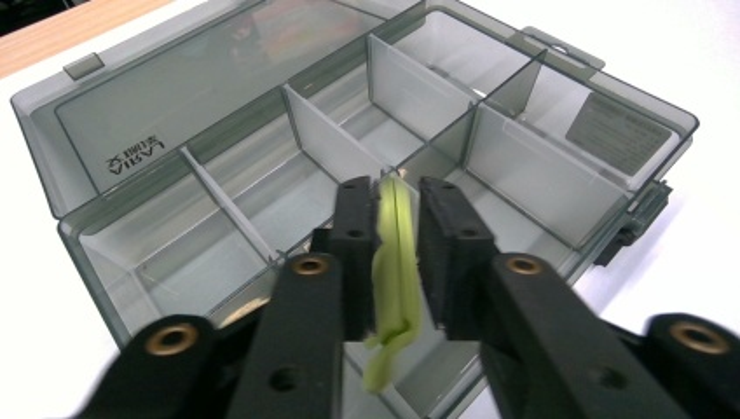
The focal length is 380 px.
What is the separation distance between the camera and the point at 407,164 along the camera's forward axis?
0.439 ft

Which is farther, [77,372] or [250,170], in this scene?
[250,170]

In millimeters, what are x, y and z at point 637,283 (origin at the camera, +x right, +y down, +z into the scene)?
(106, 29, 147)

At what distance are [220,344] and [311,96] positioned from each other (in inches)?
5.30

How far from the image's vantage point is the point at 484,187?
0.564 feet

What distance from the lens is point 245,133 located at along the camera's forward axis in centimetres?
15.9

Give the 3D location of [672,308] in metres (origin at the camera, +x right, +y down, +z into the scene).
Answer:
(0.115, 0.038, 0.141)

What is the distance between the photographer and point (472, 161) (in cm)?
17.0

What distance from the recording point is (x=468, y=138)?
161 mm

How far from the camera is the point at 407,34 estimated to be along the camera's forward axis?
0.631ft

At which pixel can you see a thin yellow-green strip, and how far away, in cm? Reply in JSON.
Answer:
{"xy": [395, 262], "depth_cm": 9.1}

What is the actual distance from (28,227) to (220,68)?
0.12 metres

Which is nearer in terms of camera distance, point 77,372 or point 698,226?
point 77,372

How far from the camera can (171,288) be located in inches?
5.98

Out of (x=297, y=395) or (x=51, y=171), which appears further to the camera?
(x=51, y=171)

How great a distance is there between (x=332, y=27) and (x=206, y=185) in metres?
0.14

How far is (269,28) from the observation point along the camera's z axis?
241mm

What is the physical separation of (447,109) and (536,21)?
0.434 ft
